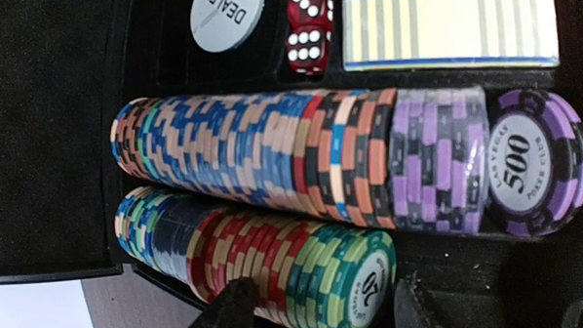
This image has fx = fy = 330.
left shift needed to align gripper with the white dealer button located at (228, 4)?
Yep
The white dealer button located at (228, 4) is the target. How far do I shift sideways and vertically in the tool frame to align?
Left 1.8 inches, up 3.1 inches
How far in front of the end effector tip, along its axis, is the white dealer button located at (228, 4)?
3.6 inches
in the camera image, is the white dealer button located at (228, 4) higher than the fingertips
Yep
